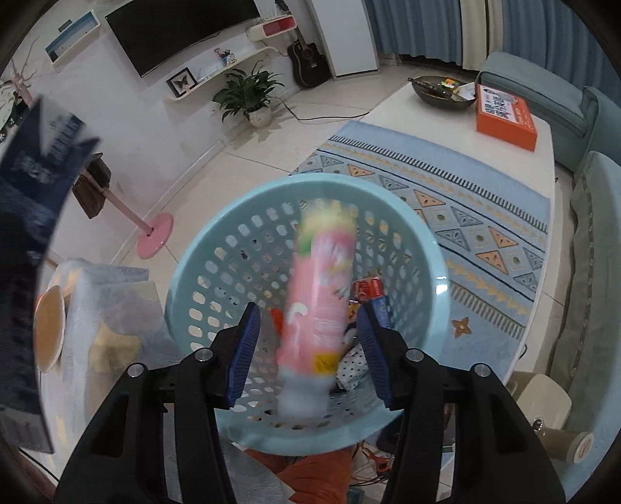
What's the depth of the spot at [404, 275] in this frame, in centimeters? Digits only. 23.2
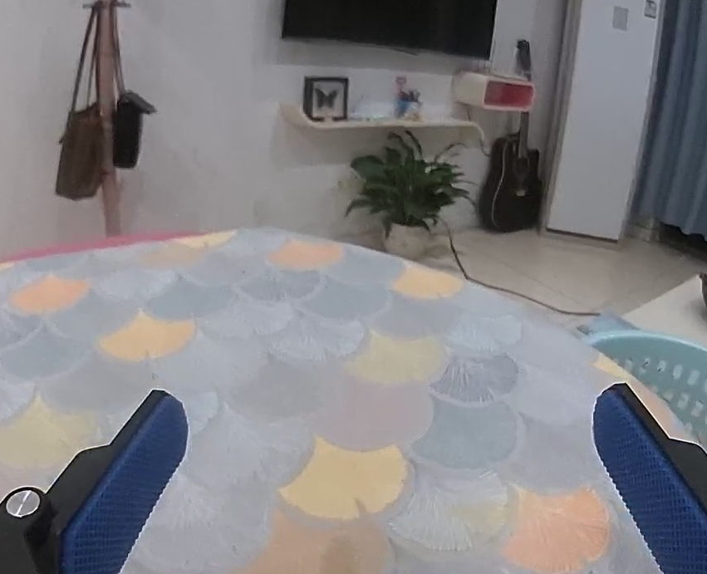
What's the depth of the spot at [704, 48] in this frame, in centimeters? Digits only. 206.9
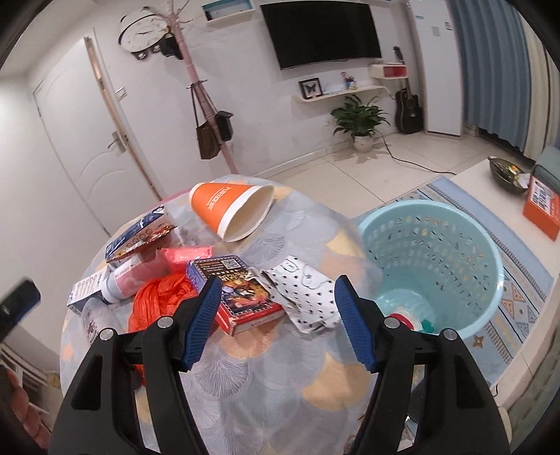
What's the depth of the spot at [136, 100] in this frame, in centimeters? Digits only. 116.4
